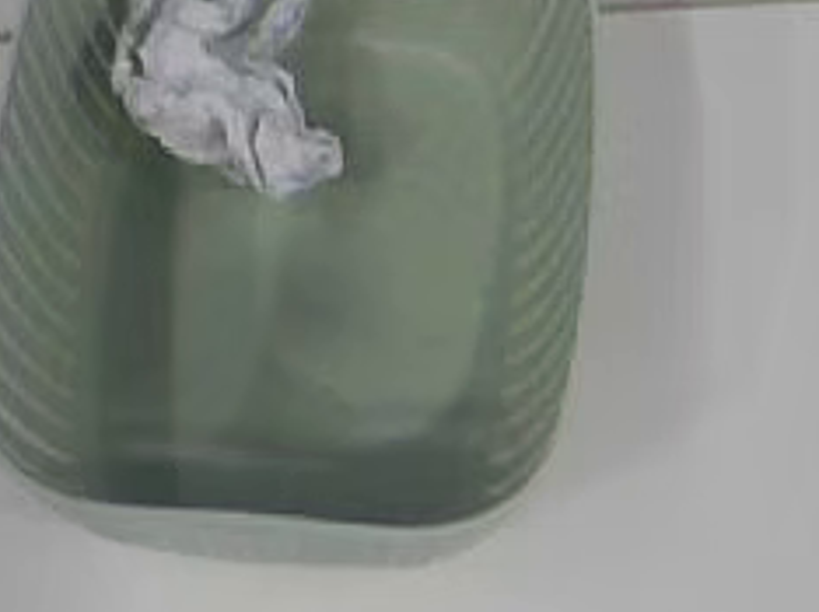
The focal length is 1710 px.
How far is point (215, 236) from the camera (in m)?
0.538
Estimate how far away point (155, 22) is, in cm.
50.6
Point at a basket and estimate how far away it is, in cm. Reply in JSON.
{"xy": [229, 372], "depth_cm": 52.2}
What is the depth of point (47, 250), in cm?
49.2
